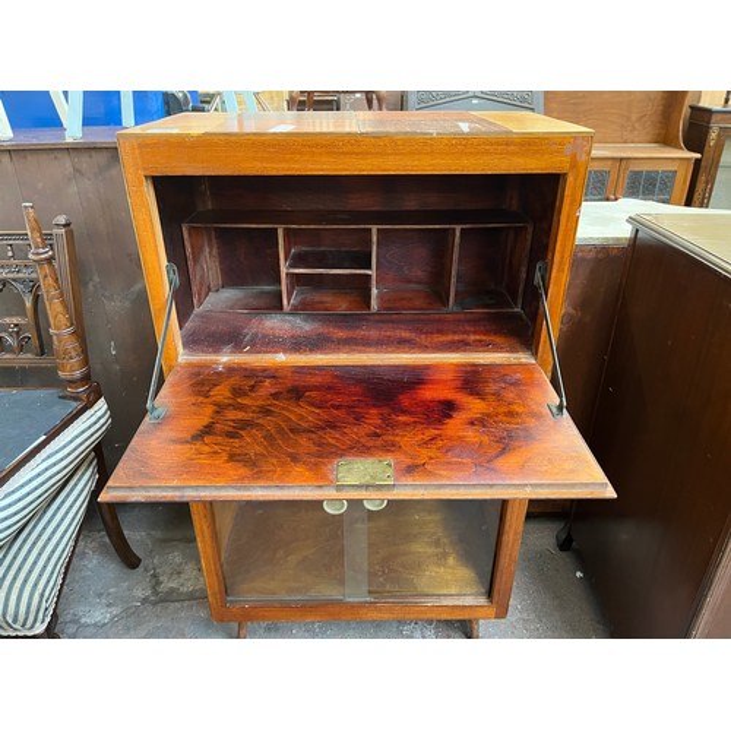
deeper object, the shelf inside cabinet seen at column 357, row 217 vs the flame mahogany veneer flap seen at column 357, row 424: the shelf inside cabinet
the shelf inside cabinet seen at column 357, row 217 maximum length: 0.61 metres
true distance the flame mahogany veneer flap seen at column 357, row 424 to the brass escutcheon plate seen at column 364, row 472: 0.11 metres
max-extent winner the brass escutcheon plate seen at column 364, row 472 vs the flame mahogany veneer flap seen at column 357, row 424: the flame mahogany veneer flap
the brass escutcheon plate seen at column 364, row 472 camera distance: 1.14 metres
